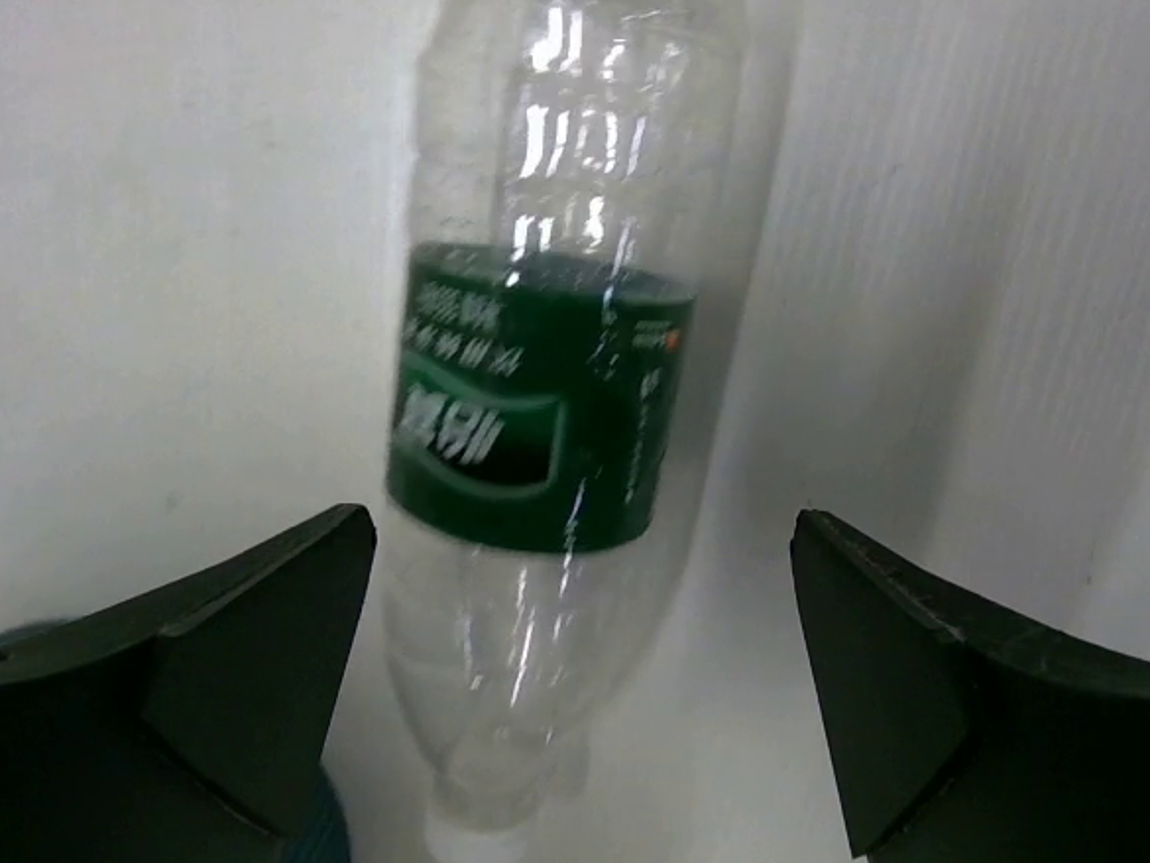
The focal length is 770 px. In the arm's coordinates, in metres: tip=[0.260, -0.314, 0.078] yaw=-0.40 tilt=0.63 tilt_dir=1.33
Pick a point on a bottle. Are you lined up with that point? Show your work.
Bottle: pixel (578, 79)
Going straight down, the gripper lands at: (585, 510)
Gap right in the picture: about -0.009 m
Gap up in the picture: about 0.092 m
Picture right, in the arm's axes = (cos(yaw), sin(yaw)) = (cos(-0.40), sin(-0.40)) = (0.921, -0.389)
Picture up, in the arm's axes = (-sin(yaw), cos(yaw)) = (0.389, 0.921)
Move = gap right * picture right + gap up * picture up = -0.009 * (0.921, -0.389) + 0.092 * (0.389, 0.921) = (0.027, 0.088) m
Target = tip + move = (0.260, -0.314) + (0.027, 0.088) = (0.287, -0.226) m
Distance to move = sqrt(0.027^2 + 0.088^2) = 0.092 m
Lined up (within 0.02 m)? 0.092 >= 0.02, so no
